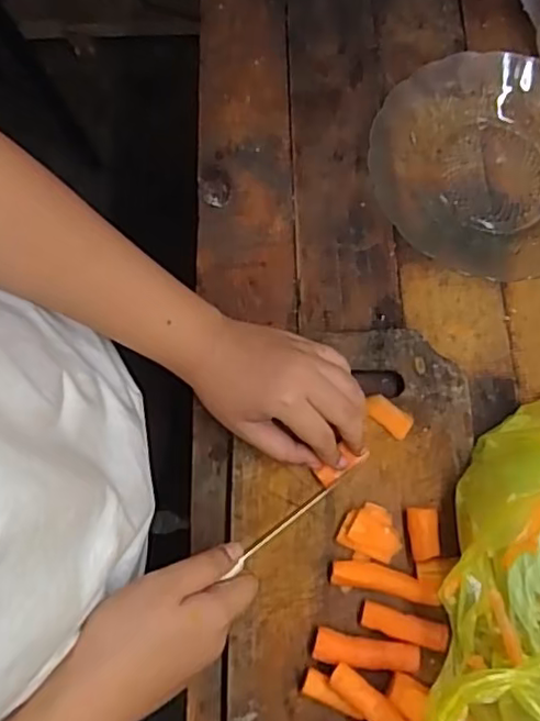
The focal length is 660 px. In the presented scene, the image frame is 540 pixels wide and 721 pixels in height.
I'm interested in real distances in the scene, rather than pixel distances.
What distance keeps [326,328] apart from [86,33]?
111.3 cm

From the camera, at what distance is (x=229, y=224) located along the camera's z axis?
0.566 metres

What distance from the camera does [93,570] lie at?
1.162 feet

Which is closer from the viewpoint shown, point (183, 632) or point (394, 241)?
point (183, 632)

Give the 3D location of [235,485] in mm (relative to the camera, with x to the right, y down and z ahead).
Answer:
(-21, 87, 502)

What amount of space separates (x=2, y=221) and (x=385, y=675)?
37.1 cm

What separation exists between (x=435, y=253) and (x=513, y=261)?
63 mm

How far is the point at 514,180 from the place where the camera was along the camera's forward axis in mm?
558

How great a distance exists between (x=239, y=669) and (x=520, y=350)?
1.023 feet

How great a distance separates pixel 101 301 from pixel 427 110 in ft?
1.095

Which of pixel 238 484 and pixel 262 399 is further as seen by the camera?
pixel 238 484

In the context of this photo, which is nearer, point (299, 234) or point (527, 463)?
point (527, 463)

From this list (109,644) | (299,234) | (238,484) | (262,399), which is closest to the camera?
(109,644)

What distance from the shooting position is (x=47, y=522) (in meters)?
0.308

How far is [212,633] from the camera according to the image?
417 mm

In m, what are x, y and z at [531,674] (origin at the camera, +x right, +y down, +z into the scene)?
(0.139, 0.162, 0.354)

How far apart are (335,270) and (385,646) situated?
0.280 m

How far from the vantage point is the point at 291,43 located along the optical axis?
597 millimetres

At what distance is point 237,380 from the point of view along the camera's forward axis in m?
0.446

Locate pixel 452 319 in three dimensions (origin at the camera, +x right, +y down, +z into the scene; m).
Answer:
(0.154, -0.036, 0.535)

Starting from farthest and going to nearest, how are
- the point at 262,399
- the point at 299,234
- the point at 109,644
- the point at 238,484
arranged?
the point at 299,234
the point at 238,484
the point at 262,399
the point at 109,644

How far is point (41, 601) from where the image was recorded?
0.311 meters

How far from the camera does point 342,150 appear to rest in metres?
0.570
